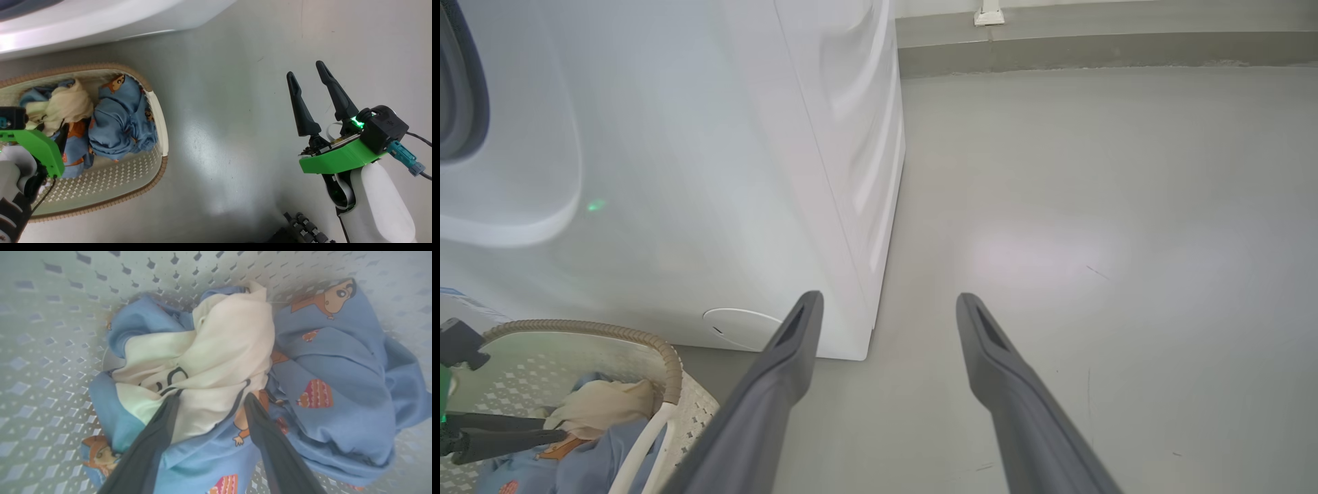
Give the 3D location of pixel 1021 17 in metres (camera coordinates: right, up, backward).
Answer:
(0.359, 0.576, -0.841)

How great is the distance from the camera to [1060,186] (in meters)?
0.524

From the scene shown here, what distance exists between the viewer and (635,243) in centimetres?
23.9

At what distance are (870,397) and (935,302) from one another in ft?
0.444

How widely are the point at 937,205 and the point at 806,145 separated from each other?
0.363 meters

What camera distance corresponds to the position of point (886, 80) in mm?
422

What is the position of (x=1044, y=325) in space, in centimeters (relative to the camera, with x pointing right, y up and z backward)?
(18.5, -8.9, -37.9)

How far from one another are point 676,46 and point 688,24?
0.011 meters

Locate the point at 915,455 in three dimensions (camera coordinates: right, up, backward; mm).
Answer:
(34, -195, -312)

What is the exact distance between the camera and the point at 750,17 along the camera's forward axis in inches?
5.50

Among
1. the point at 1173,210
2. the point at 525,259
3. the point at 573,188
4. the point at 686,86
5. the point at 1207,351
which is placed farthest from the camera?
the point at 1173,210

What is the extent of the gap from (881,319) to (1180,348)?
0.316 meters

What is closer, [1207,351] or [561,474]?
[561,474]

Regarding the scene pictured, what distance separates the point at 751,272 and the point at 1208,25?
104.3 centimetres

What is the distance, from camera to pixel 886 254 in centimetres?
46.7

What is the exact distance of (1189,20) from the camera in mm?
721

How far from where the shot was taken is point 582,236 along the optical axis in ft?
0.795

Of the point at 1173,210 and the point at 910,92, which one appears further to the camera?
the point at 910,92

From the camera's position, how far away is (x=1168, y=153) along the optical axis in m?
0.539

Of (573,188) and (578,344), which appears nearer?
(573,188)

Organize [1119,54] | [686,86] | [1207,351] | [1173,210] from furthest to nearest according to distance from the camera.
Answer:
1. [1119,54]
2. [1173,210]
3. [1207,351]
4. [686,86]

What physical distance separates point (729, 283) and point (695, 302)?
6.1cm

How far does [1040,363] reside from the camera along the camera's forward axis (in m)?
0.352
